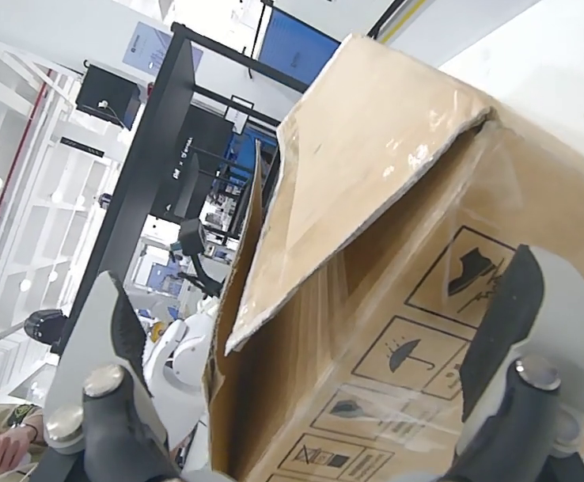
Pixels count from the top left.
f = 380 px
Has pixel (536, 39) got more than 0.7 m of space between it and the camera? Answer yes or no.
no

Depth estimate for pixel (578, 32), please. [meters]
about 0.286 m

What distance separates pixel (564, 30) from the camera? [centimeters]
about 30.4 cm

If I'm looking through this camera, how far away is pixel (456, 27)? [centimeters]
about 200.8 cm

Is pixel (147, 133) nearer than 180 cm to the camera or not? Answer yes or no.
yes

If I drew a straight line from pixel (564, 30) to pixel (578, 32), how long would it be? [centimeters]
about 2.1 cm

